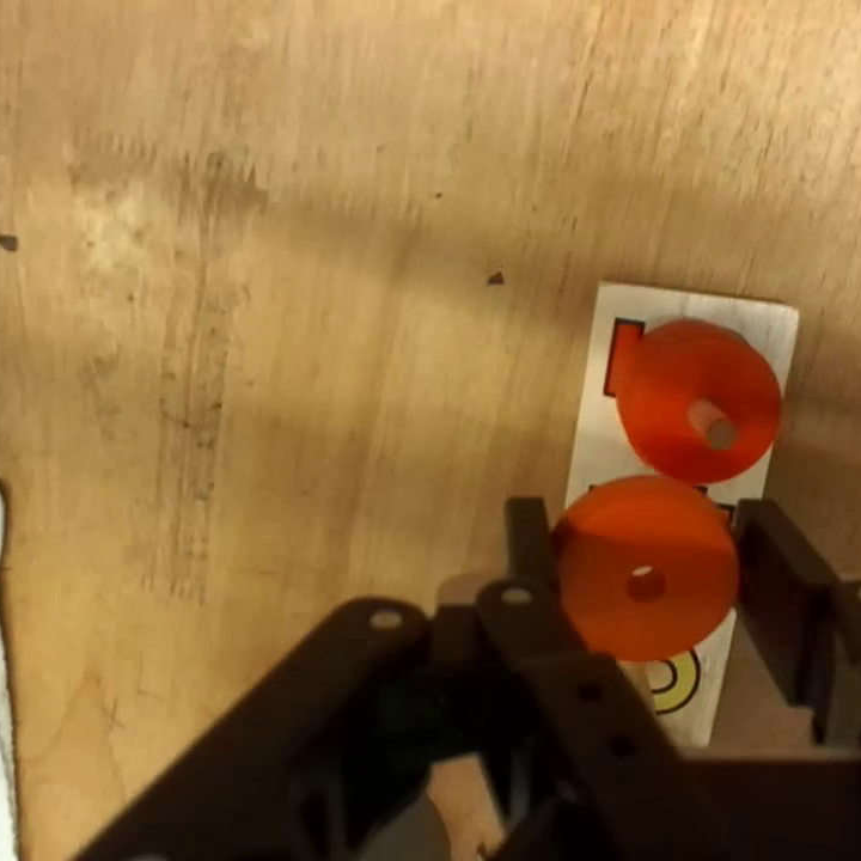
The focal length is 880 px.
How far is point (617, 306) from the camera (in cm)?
24.2
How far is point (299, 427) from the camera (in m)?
0.262
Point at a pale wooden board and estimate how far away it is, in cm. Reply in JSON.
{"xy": [765, 321], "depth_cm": 23.7}
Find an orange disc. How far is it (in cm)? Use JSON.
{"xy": [643, 539], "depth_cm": 16.4}
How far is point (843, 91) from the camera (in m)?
0.226
